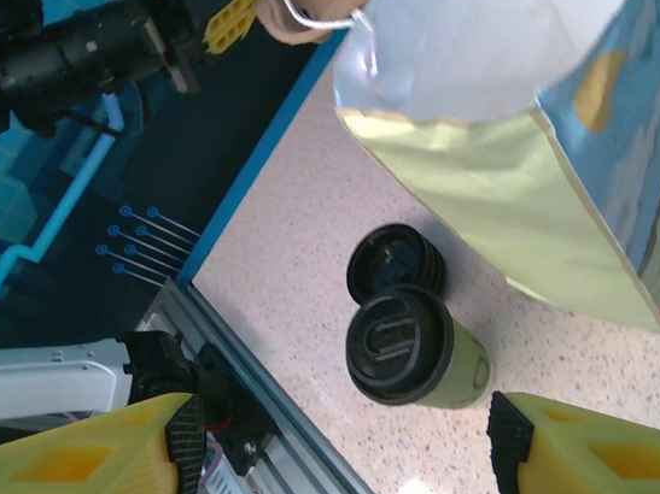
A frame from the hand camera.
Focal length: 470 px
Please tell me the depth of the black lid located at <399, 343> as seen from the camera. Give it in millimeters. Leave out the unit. 330
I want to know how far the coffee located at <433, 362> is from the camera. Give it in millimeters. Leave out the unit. 316
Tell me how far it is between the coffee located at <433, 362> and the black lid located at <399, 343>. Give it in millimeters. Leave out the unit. 27
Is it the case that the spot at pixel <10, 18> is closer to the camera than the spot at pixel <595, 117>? No.
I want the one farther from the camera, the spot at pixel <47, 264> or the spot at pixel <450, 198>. spot at pixel <47, 264>
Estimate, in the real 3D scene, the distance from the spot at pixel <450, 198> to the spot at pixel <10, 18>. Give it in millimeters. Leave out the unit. 312
